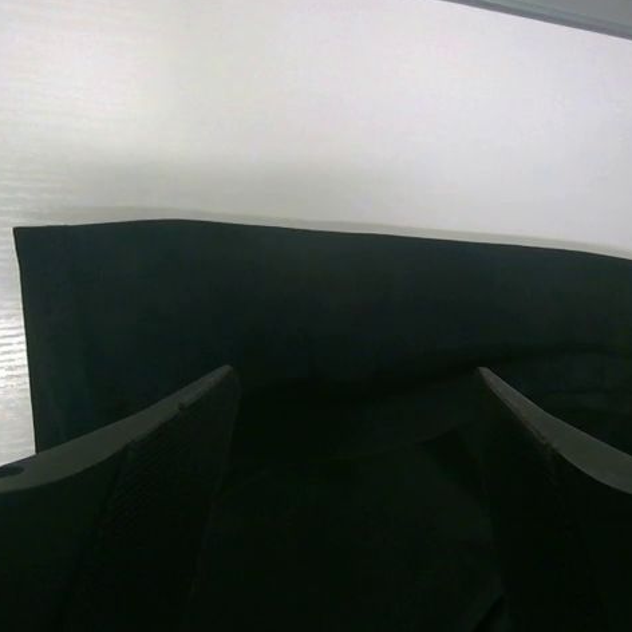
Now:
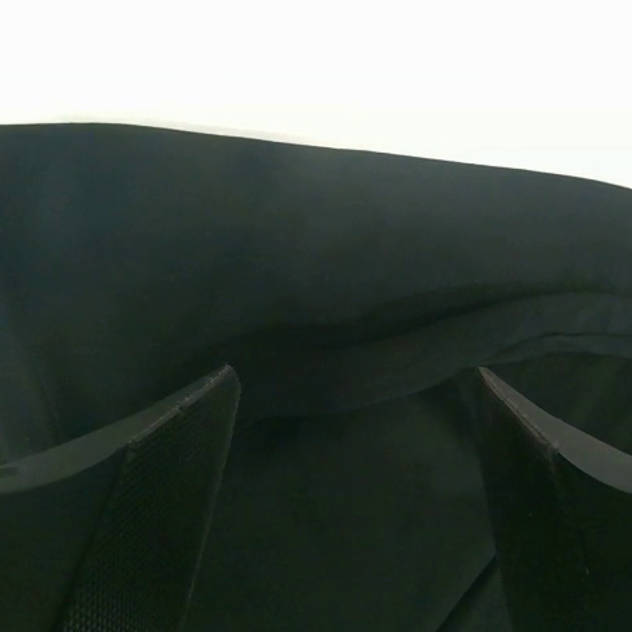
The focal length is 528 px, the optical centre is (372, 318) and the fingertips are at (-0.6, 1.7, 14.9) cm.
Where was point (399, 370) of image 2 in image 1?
[408, 421]
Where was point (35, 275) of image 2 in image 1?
[106, 338]
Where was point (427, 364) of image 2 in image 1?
[434, 417]
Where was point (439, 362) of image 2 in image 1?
[445, 415]
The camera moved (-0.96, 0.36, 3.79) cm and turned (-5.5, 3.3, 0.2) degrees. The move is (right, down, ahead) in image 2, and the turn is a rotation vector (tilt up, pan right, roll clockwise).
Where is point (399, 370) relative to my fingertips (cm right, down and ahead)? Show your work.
Same point in image 1: (408, 421)
Lens distortion: small
Corrected for the turn = (408, 421) rotated by (5.5, -3.3, -0.2) degrees = (377, 369)
Parallax in x = 377 - 399 = -22 px
Pixels from centre = 377 - 372 = 5 px
Depth = (focal length × move right - pixels from centre × move ahead) / parallax = (528 × (-0.96) - 5 × 3.79) / (-22) = (-506.88 - 18.95) / (-22) = -525.83 / (-22) = 23.9 cm
Right of the camera = (x - centre x) × depth / focal length = (399 - 372) × 23.9 / 528 = 1.2 cm
Down from the camera = (y - centre y) × depth / focal length = (370 - 318) × 23.9 / 528 = 2.4 cm
Offset = (right, down, depth) - fingertips = (1.2, 2.4, 23.9) - (-0.6, 1.7, 14.9) = (1.8, 0.7, 9.0) cm
Would closing now pinch that exact spot? no
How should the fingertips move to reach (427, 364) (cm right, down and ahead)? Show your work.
Same point in image 1: (434, 417)
Lens distortion: small
Corrected for the turn = (434, 417) rotated by (5.5, -3.3, -0.2) degrees = (403, 365)
Parallax in x = 403 - 427 = -24 px
Pixels from centre = 403 - 372 = 31 px
Depth = (focal length × move right - pixels from centre × move ahead) / parallax = (528 × (-0.96) - 31 × 3.79) / (-24) = (-506.88 - 117.49) / (-24) = -624.37 / (-24) = 26.0 cm
Right of the camera = (x - centre x) × depth / focal length = (427 - 372) × 26.0 / 528 = 2.7 cm
Down from the camera = (y - centre y) × depth / focal length = (364 - 318) × 26.0 / 528 = 2.3 cm
Offset = (right, down, depth) - fingertips = (2.7, 2.3, 26.0) - (-0.6, 1.7, 14.9) = (3.3, 0.6, 11.1) cm
Would closing now pinch that exact spot? no
